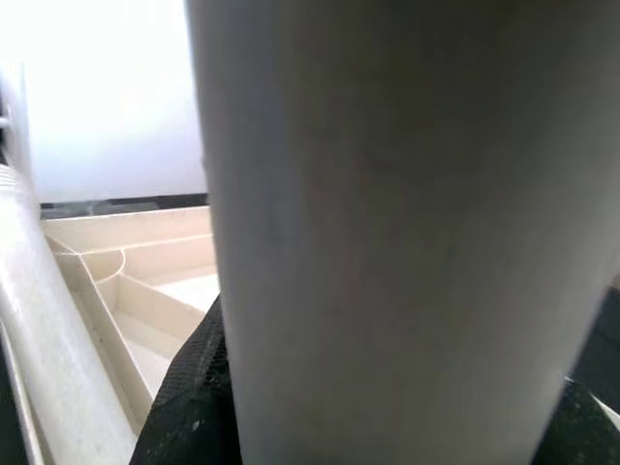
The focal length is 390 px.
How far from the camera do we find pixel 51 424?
168mm

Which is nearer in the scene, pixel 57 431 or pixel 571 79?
pixel 571 79

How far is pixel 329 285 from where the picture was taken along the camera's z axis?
0.06m

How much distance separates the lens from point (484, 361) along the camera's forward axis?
2.41 inches

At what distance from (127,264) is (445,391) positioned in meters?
0.28

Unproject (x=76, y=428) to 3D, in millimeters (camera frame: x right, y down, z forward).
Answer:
(-99, 86, 167)

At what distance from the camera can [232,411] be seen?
6.4 cm

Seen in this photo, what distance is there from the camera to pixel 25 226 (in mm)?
235

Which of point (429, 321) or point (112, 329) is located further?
point (112, 329)

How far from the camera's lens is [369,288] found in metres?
0.06

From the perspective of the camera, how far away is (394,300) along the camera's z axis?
60 mm

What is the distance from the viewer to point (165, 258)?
317 mm

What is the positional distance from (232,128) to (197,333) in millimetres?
39

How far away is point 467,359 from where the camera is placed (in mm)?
61

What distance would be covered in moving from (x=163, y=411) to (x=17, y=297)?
0.19 m

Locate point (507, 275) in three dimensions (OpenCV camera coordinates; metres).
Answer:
(0.030, 0.007, 0.059)

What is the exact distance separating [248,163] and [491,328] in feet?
0.15

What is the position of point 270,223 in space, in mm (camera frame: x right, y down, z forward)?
(-6, 0, 63)

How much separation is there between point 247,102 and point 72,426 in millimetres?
175

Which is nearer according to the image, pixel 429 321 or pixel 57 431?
pixel 429 321
